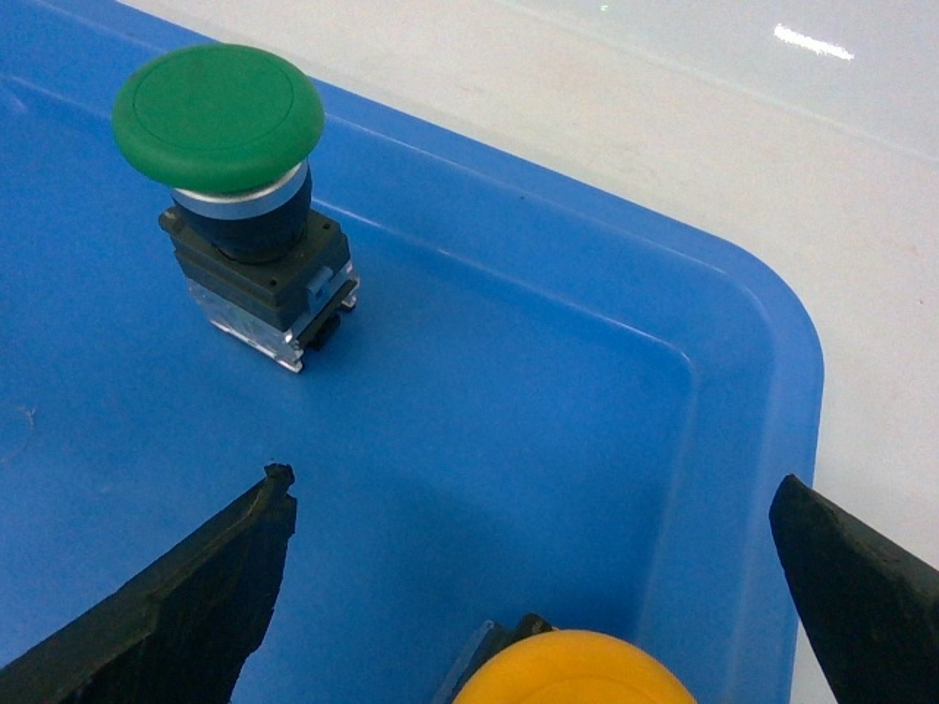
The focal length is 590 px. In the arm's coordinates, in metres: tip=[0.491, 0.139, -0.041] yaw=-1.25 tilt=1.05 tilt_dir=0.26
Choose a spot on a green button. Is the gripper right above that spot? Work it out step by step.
Green button: at (222, 116)
Spot straight below the gripper: (486, 566)
Offset right in the image ≈ -0.060 m
Offset up in the image ≈ 0.065 m
Image right, in the arm's axes = (cos(yaw), sin(yaw)) = (cos(-1.25), sin(-1.25)) = (0.315, -0.949)
Image up, in the arm's axes = (-sin(yaw), cos(yaw)) = (0.949, 0.315)
Move = offset right · image right + offset up · image up = -0.060 · (0.315, -0.949) + 0.065 · (0.949, 0.315) = (0.043, 0.077) m
Goal = tip + move = (0.491, 0.139) + (0.043, 0.077) = (0.534, 0.216) m
Length of the move = √(0.043² + 0.077²) = 0.088 m
Lined up (within 0.02 m)? 0.088 ≥ 0.02, so no
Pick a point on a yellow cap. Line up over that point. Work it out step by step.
Yellow cap: at (580, 673)
Spot straight below the gripper: (486, 566)
Offset right in the image ≈ 0.004 m
Offset up in the image ≈ -0.028 m
Image right, in the arm's axes = (cos(yaw), sin(yaw)) = (cos(-1.25), sin(-1.25)) = (0.315, -0.949)
Image up, in the arm's axes = (-sin(yaw), cos(yaw)) = (0.949, 0.315)
Move = offset right · image right + offset up · image up = 0.004 · (0.315, -0.949) + (-0.028) · (0.949, 0.315) = (-0.025, -0.013) m
Goal = tip + move = (0.491, 0.139) + (-0.025, -0.013) = (0.466, 0.126) m
Length of the move = √((-0.025)² + (-0.013)²) = 0.028 m
Lined up already (within 0.02 m)? 0.028 ≥ 0.02, so no
